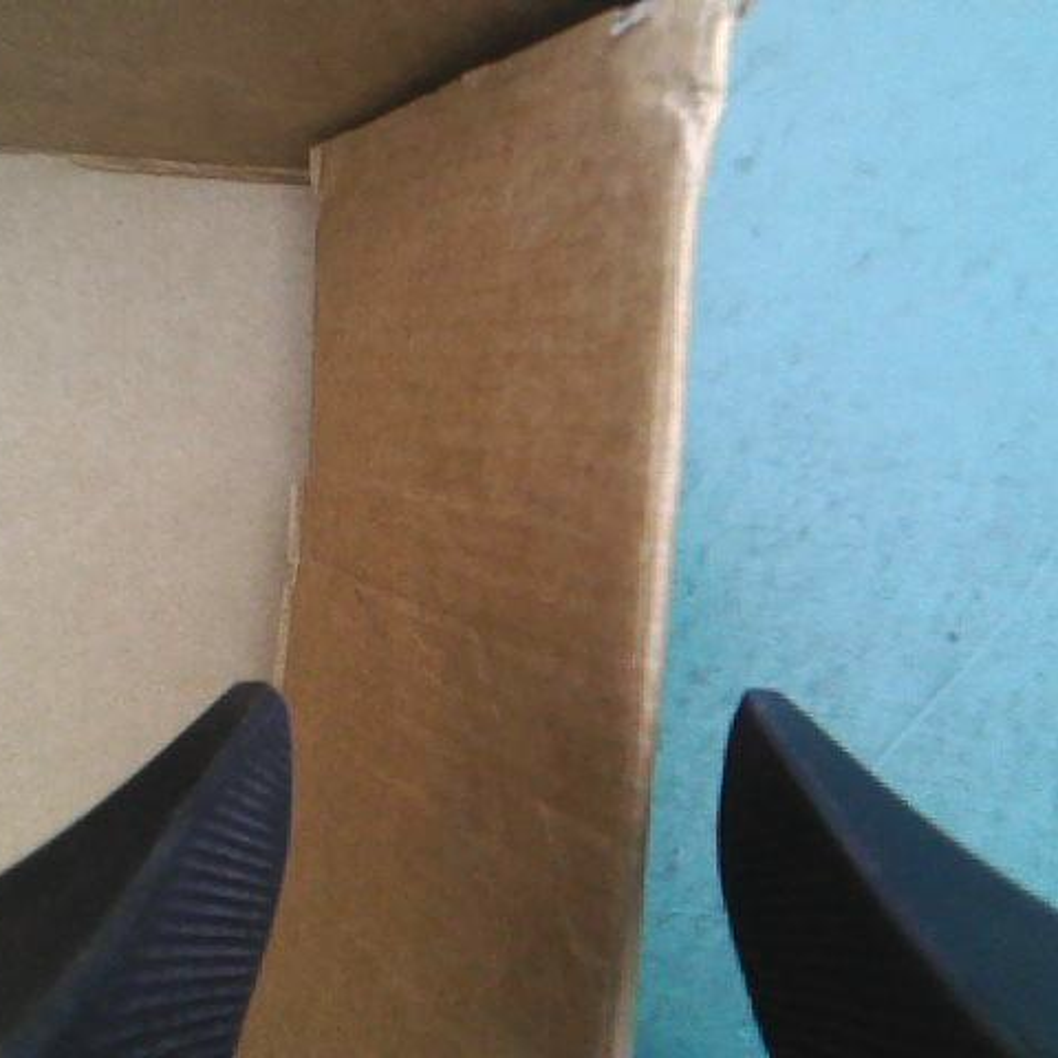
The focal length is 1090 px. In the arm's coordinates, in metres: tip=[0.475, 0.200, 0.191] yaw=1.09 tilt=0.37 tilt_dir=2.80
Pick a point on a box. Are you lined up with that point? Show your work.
Box: pixel (316, 419)
Where the gripper would land: (507, 749)
Error right in the image ~ -0.038 m
Error up in the image ~ 0.042 m
Image right, in the arm's axes = (cos(yaw), sin(yaw)) = (cos(1.09), sin(1.09)) = (0.462, 0.887)
Image up, in the arm's axes = (-sin(yaw), cos(yaw)) = (-0.887, 0.462)
Move = error right * image right + error up * image up = -0.038 * (0.462, 0.887) + 0.042 * (-0.887, 0.462) = (-0.055, -0.014) m
New position = tip + move = (0.475, 0.200) + (-0.055, -0.014) = (0.420, 0.186) m
Distance to move = sqrt((-0.055)**2 + (-0.014)**2) = 0.057 m
Lined up (within 0.02 m)? 0.057 >= 0.02, so no
